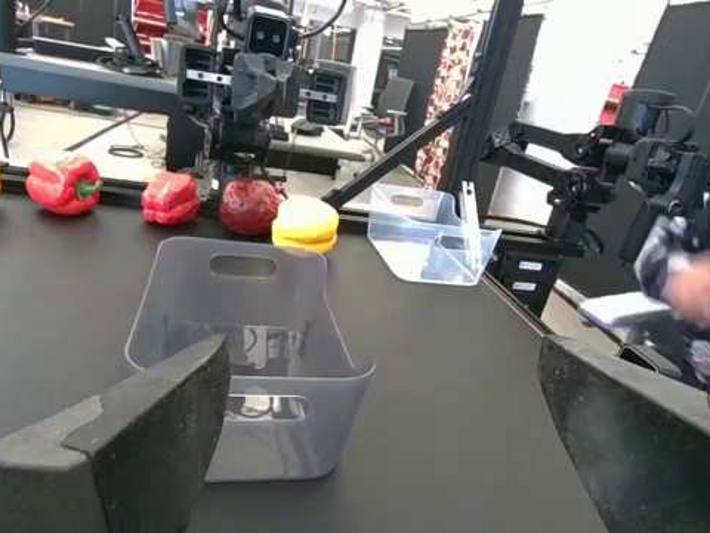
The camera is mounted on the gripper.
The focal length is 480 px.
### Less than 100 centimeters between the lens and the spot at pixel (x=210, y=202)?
Yep

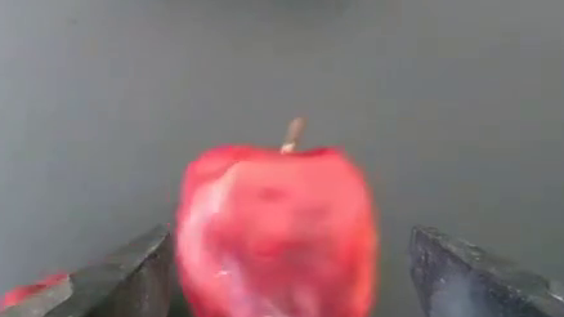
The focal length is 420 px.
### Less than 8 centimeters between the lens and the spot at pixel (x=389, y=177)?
Nope

